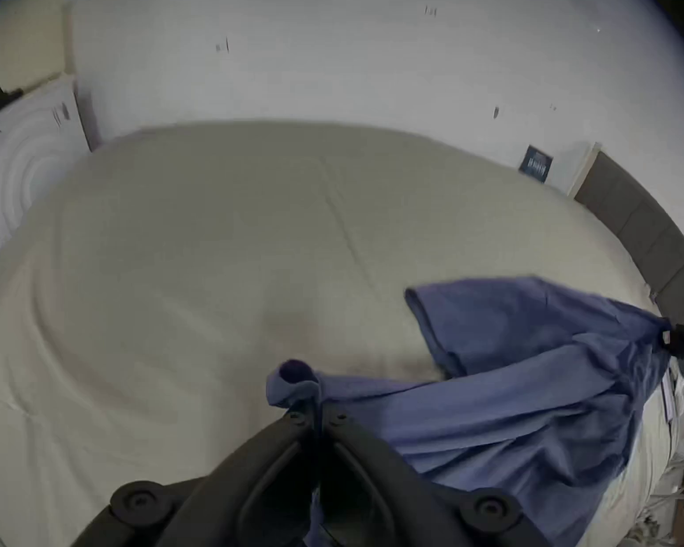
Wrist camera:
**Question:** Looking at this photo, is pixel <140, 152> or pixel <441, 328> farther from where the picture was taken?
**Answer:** pixel <140, 152>

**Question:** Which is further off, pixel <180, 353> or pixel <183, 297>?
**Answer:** pixel <183, 297>

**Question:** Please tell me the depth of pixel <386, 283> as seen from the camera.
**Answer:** 10.6 in

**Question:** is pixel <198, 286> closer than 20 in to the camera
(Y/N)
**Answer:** Y

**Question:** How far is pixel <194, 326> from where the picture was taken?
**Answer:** 7.8 in

